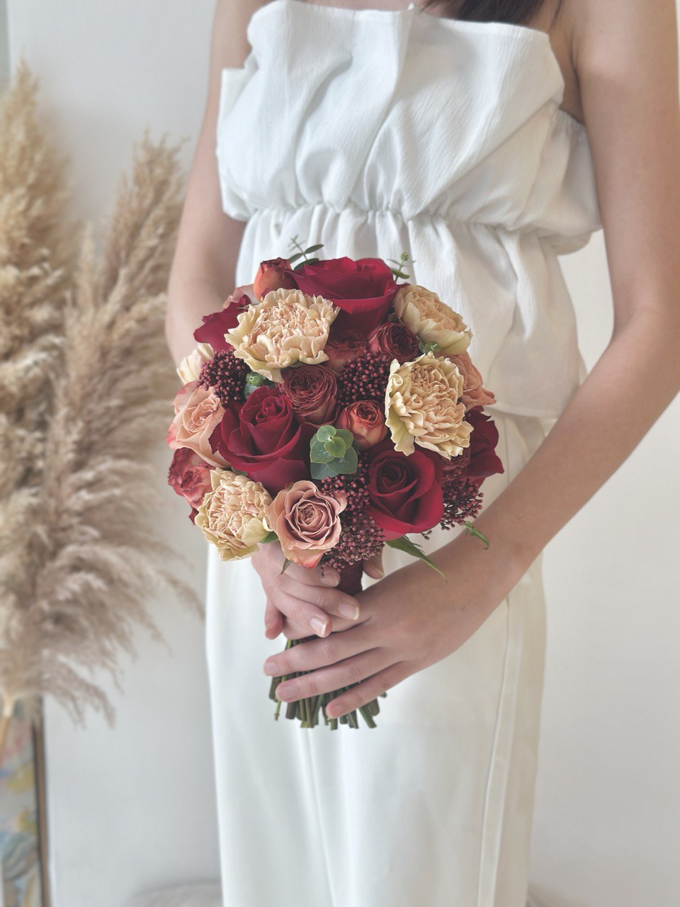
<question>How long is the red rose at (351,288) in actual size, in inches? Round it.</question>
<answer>Around 3 inches long.</answer>
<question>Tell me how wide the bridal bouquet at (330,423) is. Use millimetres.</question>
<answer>Looks like 218 millimetres.</answer>
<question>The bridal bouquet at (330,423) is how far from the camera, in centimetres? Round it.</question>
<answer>About 81 centimetres from the camera.</answer>
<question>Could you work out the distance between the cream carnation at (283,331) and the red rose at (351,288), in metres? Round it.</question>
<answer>About 0.06 metres, straight-line.</answer>
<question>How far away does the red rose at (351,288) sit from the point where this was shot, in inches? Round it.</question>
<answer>It's about 33 inches away.</answer>
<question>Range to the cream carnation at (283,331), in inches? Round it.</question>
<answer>Looks like 32 inches.</answer>
